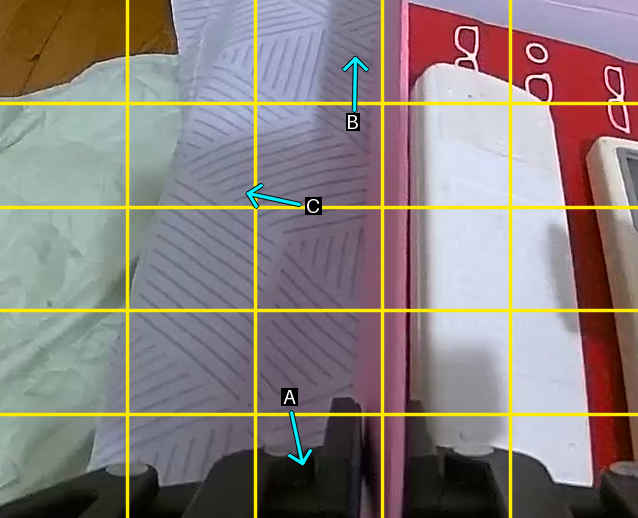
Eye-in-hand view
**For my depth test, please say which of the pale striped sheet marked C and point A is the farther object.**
pale striped sheet marked C

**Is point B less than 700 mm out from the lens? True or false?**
True

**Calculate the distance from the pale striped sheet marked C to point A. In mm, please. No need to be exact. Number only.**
180

